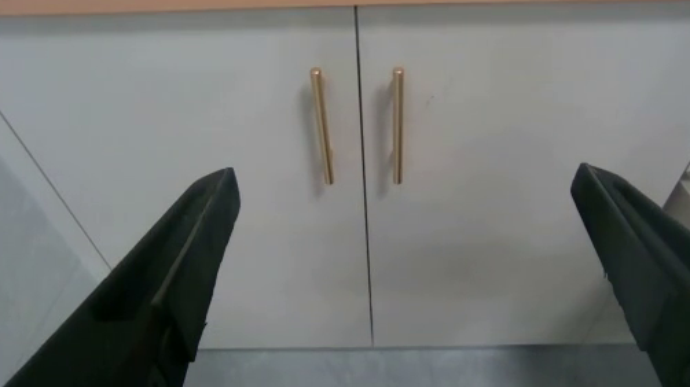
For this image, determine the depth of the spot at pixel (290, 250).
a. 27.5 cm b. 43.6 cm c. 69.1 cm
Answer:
c
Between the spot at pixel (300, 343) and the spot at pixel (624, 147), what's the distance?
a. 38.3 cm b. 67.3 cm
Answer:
b
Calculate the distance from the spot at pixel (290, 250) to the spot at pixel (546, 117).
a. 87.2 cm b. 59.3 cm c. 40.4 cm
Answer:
c
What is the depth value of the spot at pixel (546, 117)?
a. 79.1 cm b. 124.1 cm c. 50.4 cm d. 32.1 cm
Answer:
c
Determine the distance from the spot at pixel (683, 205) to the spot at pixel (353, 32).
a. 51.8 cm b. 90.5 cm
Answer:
a
